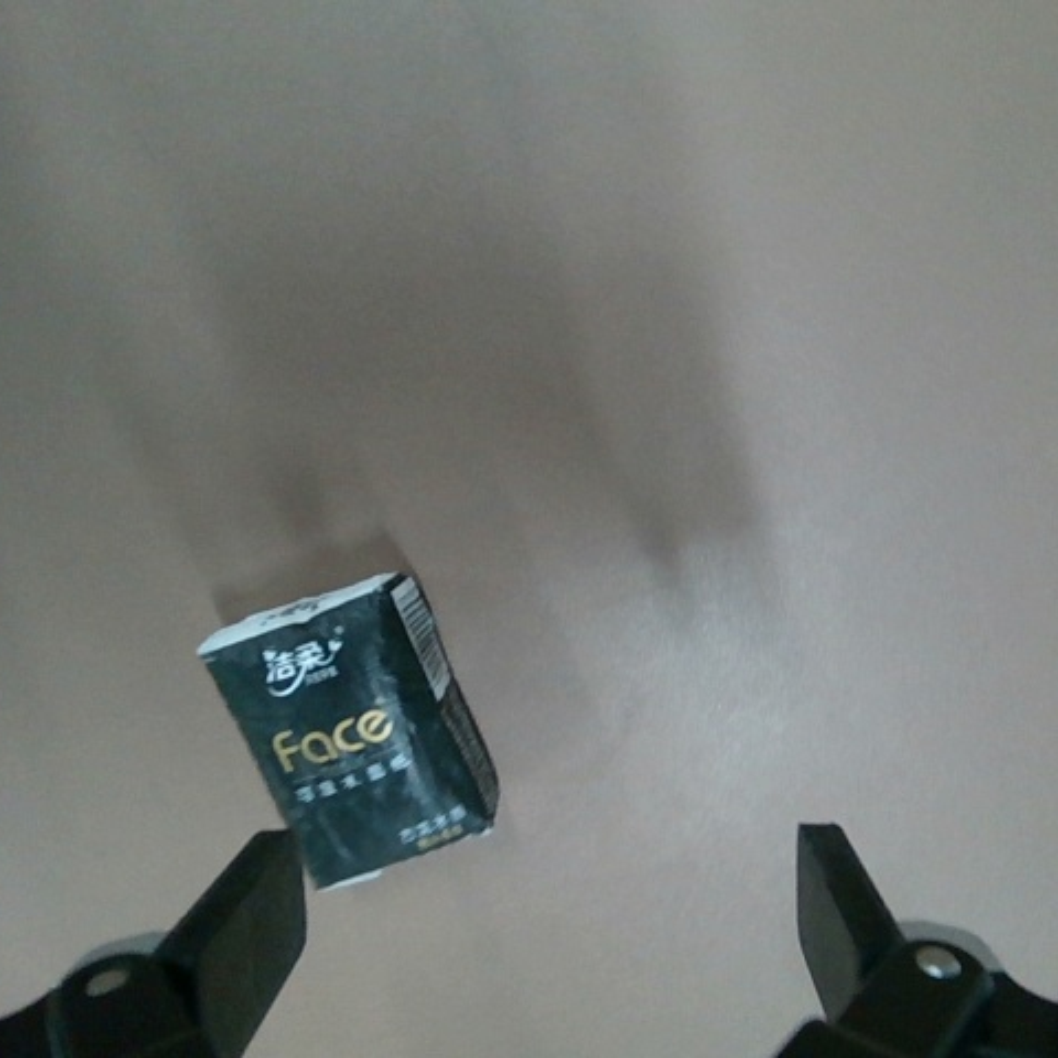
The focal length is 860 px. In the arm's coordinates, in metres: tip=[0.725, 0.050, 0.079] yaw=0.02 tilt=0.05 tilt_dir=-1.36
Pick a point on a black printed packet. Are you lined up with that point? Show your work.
Black printed packet: pixel (340, 688)
Spot straight below the gripper: (563, 698)
Offset right in the image ≈ -0.054 m
Offset up in the image ≈ 0.014 m
Image right, in the arm's axes = (cos(yaw), sin(yaw)) = (cos(0.02), sin(0.02)) = (1.000, 0.020)
Image up, in the arm's axes = (-sin(yaw), cos(yaw)) = (-0.020, 1.000)
Move = offset right × image right + offset up × image up = -0.054 × (1.000, 0.020) + 0.014 × (-0.020, 1.000) = (-0.054, 0.013) m
Target = tip + move = (0.725, 0.050) + (-0.054, 0.013) = (0.671, 0.063) m
Distance to move = √((-0.054)² + 0.013²) = 0.056 m
Lined up (within 0.02 m)? 0.056 ≥ 0.02, so no
